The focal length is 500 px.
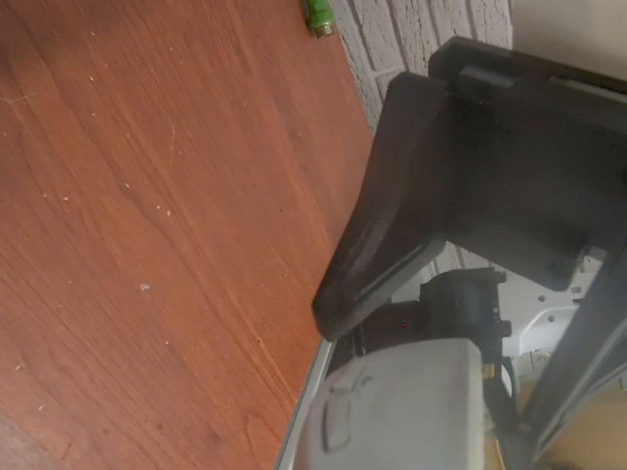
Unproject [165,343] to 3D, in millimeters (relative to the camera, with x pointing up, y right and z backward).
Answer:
(-57, -78, -286)

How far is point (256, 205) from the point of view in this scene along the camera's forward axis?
387 mm

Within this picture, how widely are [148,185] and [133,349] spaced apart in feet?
0.28

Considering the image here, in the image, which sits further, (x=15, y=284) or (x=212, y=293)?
(x=212, y=293)

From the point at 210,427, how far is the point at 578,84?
0.857 ft

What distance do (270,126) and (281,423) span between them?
0.22 meters

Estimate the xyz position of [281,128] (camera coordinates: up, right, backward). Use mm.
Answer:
(83, -23, -440)

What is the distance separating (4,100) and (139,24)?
0.10 m

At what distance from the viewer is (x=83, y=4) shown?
0.913ft

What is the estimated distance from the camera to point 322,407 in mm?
81

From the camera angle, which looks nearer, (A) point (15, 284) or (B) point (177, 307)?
(A) point (15, 284)

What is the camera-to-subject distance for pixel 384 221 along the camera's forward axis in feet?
0.50

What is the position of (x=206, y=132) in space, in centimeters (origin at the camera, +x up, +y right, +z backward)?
(6.2, -6.7, -34.7)

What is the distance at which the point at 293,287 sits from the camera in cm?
41.3

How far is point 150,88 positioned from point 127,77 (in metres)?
0.02

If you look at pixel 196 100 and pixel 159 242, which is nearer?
pixel 159 242

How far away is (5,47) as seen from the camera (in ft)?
0.78

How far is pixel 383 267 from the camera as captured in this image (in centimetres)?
15.1

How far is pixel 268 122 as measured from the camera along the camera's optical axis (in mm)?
423

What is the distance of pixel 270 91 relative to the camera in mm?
430

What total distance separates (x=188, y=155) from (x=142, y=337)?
4.37 inches

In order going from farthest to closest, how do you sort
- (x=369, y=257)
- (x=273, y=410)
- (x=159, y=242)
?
1. (x=273, y=410)
2. (x=159, y=242)
3. (x=369, y=257)

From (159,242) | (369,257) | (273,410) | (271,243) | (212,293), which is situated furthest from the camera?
(271,243)
